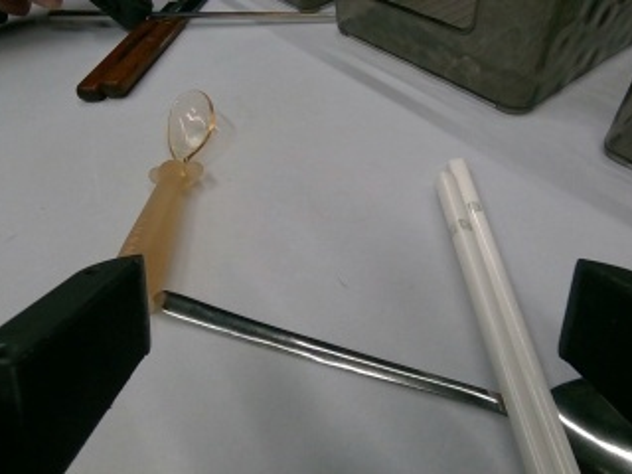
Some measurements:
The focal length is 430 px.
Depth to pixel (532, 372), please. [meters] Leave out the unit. 0.125
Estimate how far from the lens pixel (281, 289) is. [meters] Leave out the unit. 0.164
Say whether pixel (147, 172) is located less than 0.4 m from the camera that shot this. yes
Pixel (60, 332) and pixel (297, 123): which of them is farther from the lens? pixel (297, 123)
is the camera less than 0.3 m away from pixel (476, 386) yes
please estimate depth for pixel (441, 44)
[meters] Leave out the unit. 0.226
